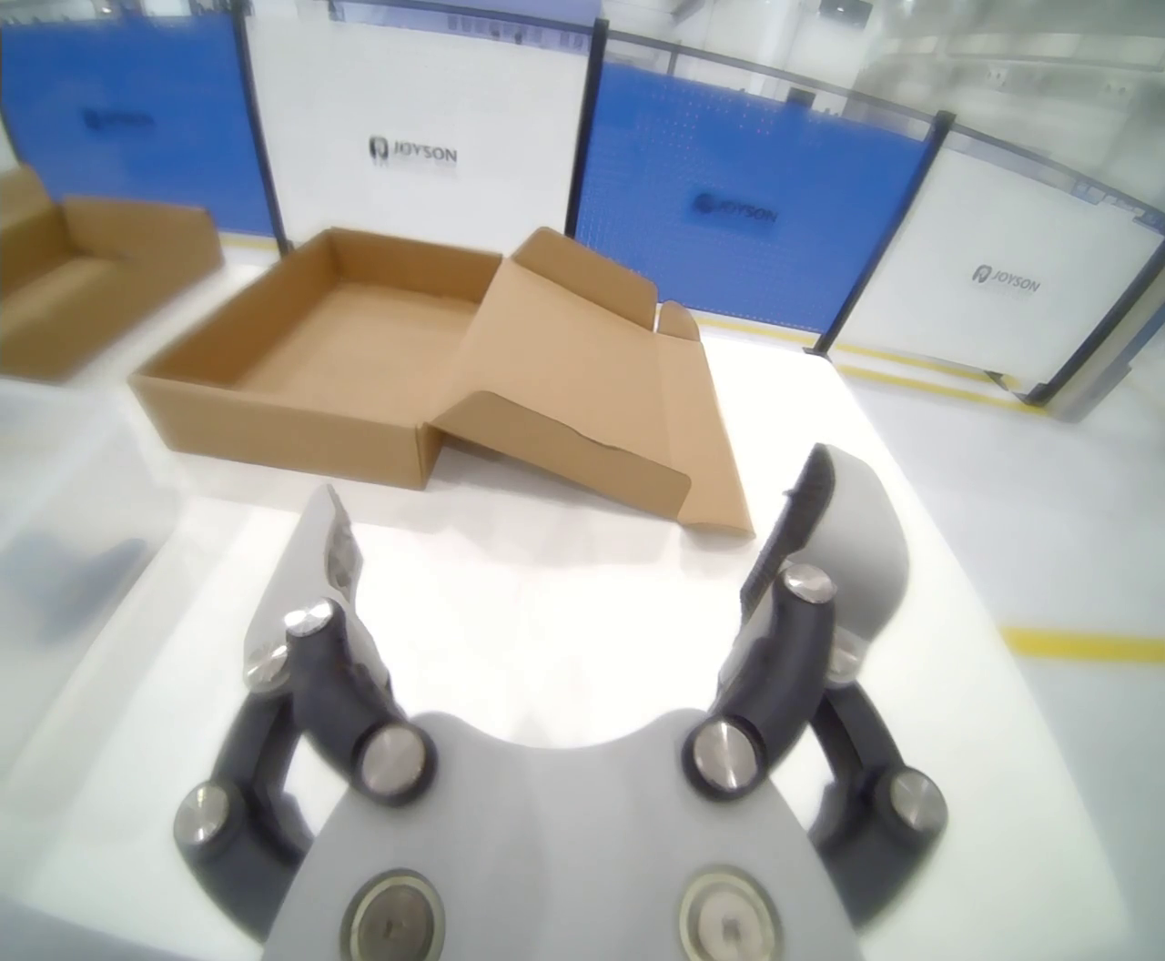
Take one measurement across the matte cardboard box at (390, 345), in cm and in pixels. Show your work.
Actual size ≈ 48.8 cm
Opposite edges: (207, 320), (713, 391)
Size in the image = √((713 - 207)² + (391 - 320)²) = 511 px
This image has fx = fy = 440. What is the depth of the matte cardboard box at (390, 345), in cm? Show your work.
Depth = focal length × actual size / size in the image = 440 × 48.8 / 511 = 42.0 cm
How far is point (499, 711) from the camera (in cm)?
24.1
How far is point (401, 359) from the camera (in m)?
0.449
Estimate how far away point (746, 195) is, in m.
2.010
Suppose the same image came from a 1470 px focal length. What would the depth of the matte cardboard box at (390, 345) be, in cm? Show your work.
Depth = focal length × actual size / size in the image = 1470 × 48.8 / 511 = 140.4 cm
